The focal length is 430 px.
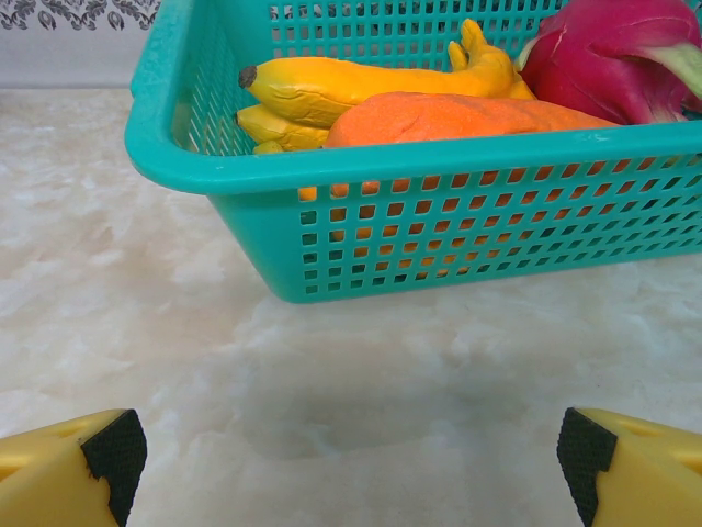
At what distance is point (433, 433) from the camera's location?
0.176 meters

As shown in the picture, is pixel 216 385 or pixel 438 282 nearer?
pixel 216 385

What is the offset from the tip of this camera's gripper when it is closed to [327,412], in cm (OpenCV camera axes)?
(-1.1, 2.5, 8.8)

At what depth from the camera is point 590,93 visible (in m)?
0.263

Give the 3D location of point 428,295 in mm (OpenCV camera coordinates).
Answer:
(40, 14, 226)

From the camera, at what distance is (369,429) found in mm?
177

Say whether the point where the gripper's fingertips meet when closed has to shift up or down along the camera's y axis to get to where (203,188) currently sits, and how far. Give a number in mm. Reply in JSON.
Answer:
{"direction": "up", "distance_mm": 57}

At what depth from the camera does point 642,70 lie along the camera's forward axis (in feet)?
0.787

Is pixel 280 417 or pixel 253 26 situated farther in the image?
pixel 253 26

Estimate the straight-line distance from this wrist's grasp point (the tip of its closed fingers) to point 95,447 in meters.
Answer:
0.050

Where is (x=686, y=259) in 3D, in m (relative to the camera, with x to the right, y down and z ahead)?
(0.194, -0.005, 0.247)

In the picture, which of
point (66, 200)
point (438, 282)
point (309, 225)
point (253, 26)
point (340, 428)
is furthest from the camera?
point (253, 26)

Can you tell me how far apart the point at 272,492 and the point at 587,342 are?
0.159 meters

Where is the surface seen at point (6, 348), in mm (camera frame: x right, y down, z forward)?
(-161, 37, 199)

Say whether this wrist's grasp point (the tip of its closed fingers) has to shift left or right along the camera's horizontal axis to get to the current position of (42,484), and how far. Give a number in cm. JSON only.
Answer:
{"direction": "left", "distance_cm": 4.8}

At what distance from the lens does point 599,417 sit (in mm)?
83

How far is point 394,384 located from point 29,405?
0.511 ft

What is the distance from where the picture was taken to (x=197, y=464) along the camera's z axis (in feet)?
0.544

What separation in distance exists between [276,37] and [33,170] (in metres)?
0.195

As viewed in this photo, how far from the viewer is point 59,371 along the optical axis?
0.192 meters

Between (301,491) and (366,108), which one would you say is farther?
(366,108)

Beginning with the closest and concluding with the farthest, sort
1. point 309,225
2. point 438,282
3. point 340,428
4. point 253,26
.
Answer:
1. point 309,225
2. point 340,428
3. point 438,282
4. point 253,26

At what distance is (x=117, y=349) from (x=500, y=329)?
18.3cm

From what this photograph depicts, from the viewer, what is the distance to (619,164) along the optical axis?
15.9 cm

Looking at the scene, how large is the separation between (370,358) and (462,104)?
11.8 cm

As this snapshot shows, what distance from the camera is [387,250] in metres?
0.187

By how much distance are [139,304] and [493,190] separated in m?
0.177
